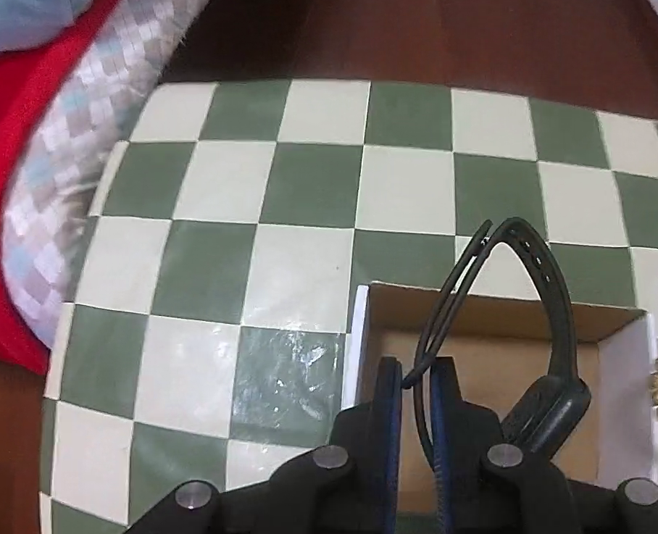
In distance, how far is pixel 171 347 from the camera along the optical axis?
12.28 inches

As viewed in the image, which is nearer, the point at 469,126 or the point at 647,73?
the point at 469,126

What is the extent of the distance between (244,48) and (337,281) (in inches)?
39.17

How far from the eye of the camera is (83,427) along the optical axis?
11.47 inches

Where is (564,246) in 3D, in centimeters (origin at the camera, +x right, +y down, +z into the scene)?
(18.5, -1.6, 31.7)

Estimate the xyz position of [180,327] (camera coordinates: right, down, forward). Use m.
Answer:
(-0.112, 0.045, 0.317)

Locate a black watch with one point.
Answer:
[551,409]

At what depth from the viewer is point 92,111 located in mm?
415

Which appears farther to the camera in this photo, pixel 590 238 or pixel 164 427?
pixel 590 238

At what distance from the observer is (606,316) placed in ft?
0.775

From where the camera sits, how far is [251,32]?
1.109 meters

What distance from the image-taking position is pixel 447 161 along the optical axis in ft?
1.163

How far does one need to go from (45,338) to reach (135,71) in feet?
1.030

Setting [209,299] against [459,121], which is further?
[459,121]

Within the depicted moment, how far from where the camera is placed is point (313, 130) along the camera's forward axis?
378mm

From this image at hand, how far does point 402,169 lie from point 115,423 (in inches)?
11.92

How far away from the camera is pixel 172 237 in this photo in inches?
13.67

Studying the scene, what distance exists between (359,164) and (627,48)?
1270 mm
